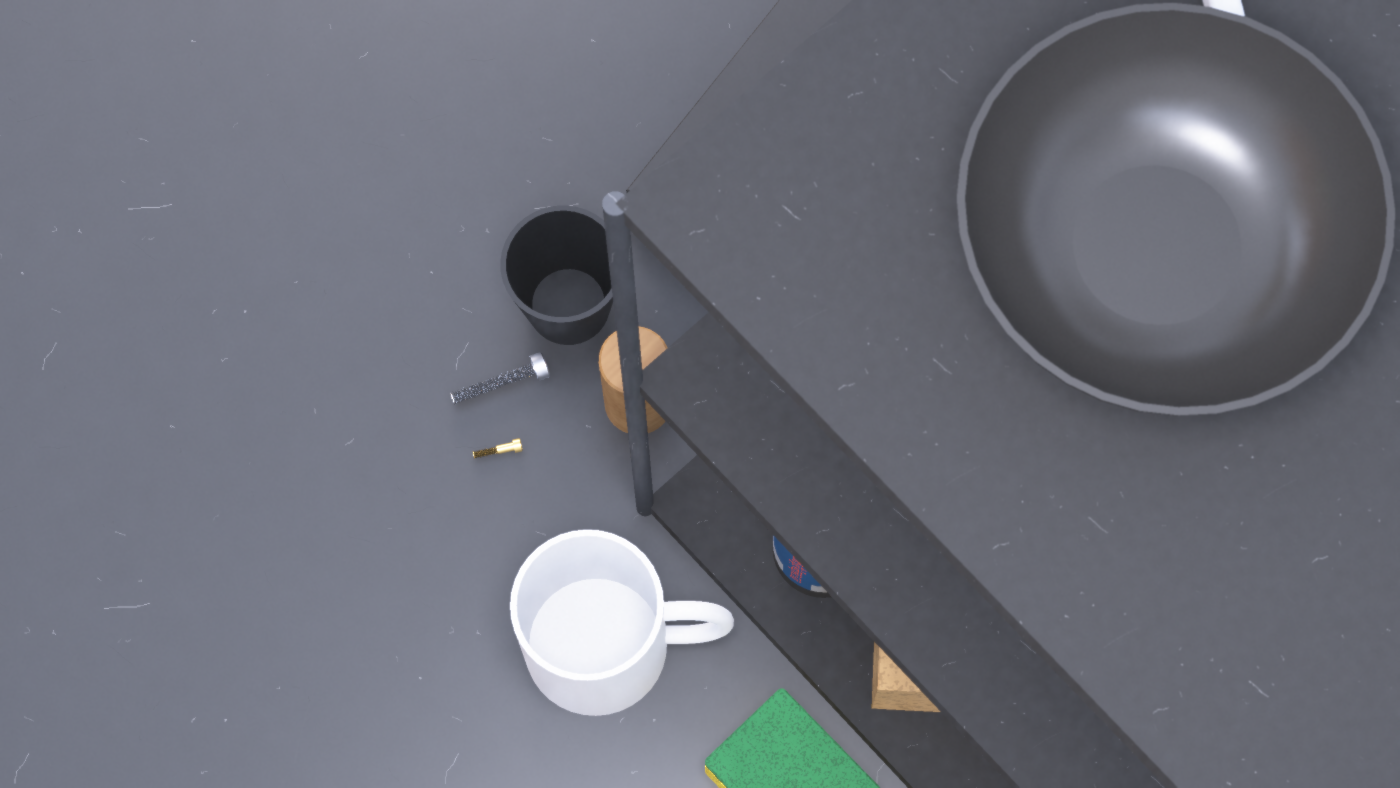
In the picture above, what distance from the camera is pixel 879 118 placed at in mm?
1100

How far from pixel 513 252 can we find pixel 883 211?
0.489m

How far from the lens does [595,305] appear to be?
1600 millimetres

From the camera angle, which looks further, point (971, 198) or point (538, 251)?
point (538, 251)

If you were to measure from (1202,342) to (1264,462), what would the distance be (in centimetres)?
5.1

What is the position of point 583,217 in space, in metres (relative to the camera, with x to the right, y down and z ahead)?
(-0.064, -0.097, 1.544)

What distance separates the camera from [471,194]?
1.624m

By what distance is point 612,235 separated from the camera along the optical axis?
111.3 cm

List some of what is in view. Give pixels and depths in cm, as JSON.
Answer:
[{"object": "bowl", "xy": [1175, 209], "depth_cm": 108.5}]

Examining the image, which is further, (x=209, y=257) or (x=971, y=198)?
(x=209, y=257)

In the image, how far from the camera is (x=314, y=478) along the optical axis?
1577mm

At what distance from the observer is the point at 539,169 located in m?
1.628

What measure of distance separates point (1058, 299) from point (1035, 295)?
0.011m

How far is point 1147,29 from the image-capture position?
3.504ft

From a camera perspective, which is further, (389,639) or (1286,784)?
(389,639)

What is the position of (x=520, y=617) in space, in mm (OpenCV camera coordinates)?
(-95, 118, 1476)

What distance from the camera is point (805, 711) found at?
4.937 ft
